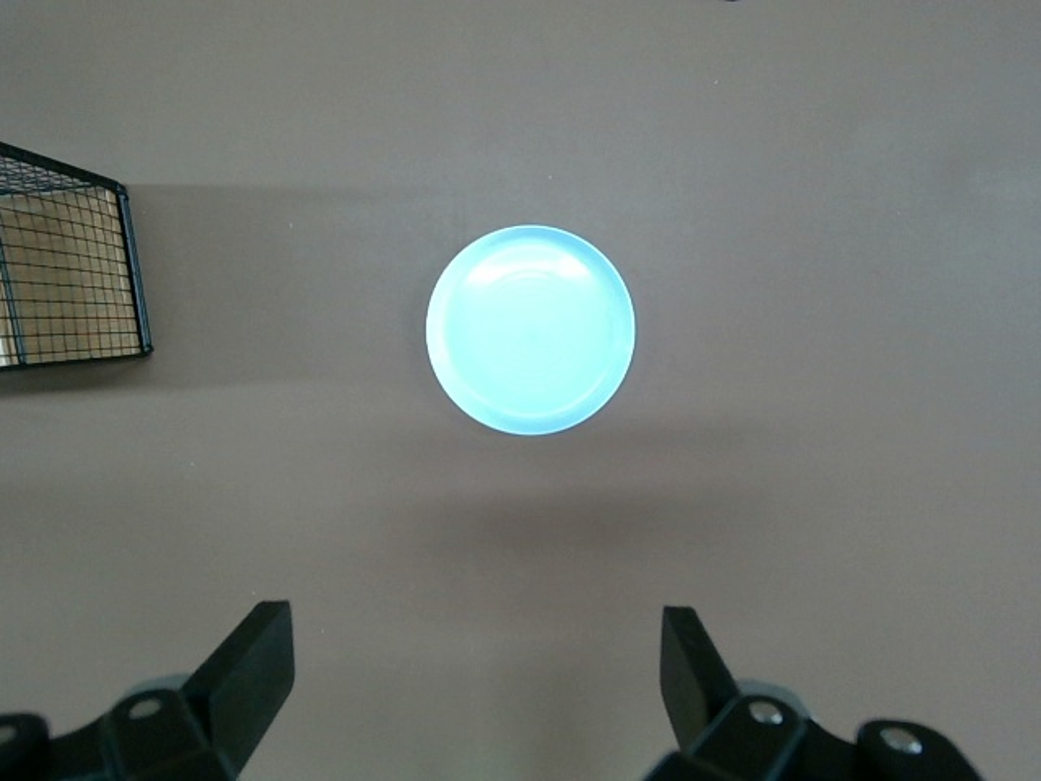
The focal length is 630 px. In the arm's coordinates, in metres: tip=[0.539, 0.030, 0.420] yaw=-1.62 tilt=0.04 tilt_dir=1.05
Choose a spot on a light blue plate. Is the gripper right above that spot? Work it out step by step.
Light blue plate: pixel (529, 316)
Going straight down, the gripper lands at: (523, 414)
Offset right in the image: about 0.006 m
Offset up in the image: about 0.087 m
Image right, in the arm's axes = (cos(yaw), sin(yaw)) = (cos(-1.62), sin(-1.62)) = (-0.049, -0.999)
Image up, in the arm's axes = (-sin(yaw), cos(yaw)) = (0.999, -0.049)
Move = offset right * image right + offset up * image up = 0.006 * (-0.049, -0.999) + 0.087 * (0.999, -0.049) = (0.087, -0.010) m
Target = tip + move = (0.539, 0.030) + (0.087, -0.010) = (0.626, 0.020) m
Length of the move = sqrt(0.087^2 + (-0.010)^2) = 0.088 m
Lined up (within 0.02 m)? 0.088 >= 0.02, so no
